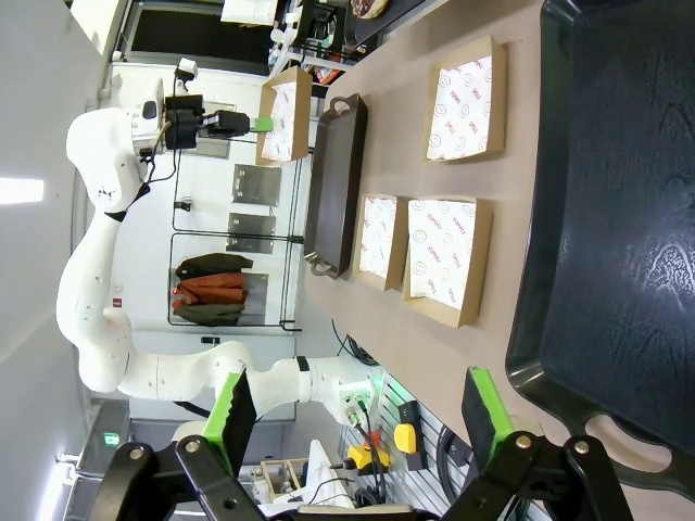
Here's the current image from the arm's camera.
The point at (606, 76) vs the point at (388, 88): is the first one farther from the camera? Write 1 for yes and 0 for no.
0
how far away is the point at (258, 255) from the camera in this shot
~4.20 metres
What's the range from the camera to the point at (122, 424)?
~3.78 metres
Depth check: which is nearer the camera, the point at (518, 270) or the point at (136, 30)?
The point at (518, 270)
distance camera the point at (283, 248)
~4.29 metres
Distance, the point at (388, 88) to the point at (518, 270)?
~0.46 metres
